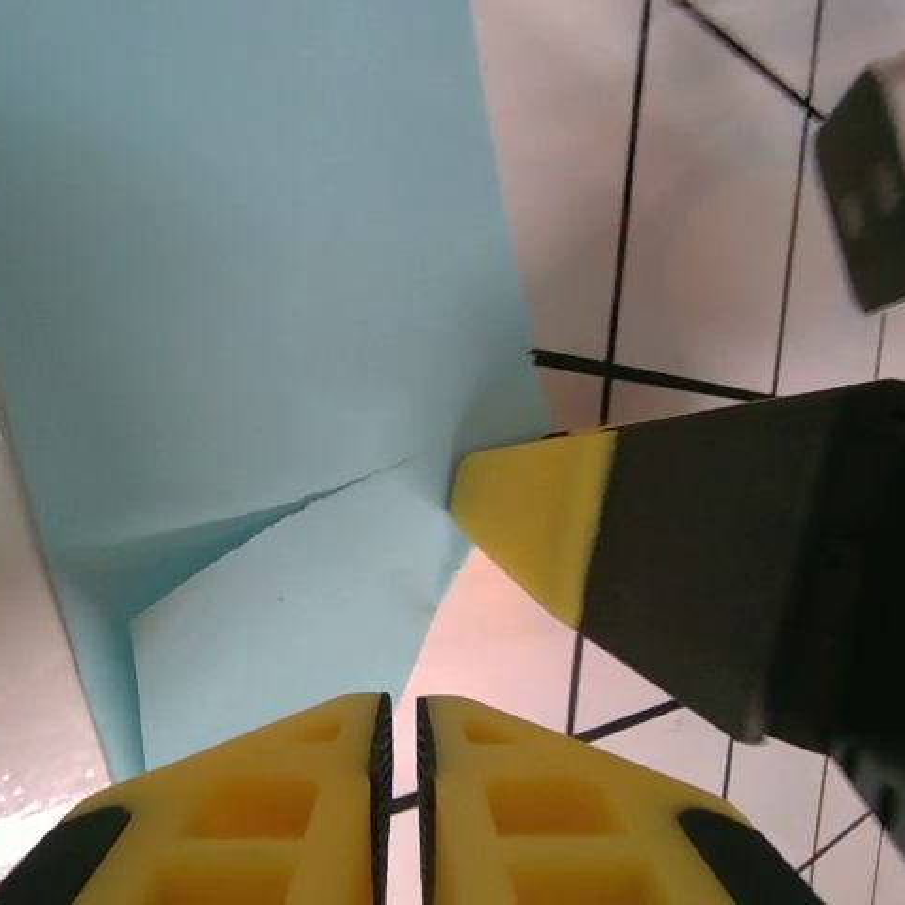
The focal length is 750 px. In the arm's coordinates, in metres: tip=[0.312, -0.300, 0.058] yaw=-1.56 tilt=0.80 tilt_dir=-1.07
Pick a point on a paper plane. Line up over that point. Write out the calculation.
Paper plane: pixel (229, 283)
Spot straight below the gripper: (221, 632)
Gap right in the picture ~ 0.003 m
Gap up in the picture ~ 0.059 m
Picture right, in the arm's axes = (cos(yaw), sin(yaw)) = (cos(-1.56), sin(-1.56)) = (0.011, -1.000)
Picture up, in the arm's axes = (-sin(yaw), cos(yaw)) = (1.000, 0.011)
Move = gap right * picture right + gap up * picture up = 0.003 * (0.011, -1.000) + 0.059 * (1.000, 0.011) = (0.059, -0.002) m
Goal = tip + move = (0.312, -0.300) + (0.059, -0.002) = (0.371, -0.302) m
Distance to move = sqrt(0.059**2 + (-0.002)**2) = 0.059 m
Already lined up (within 0.02 m)? 0.059 >= 0.02, so no
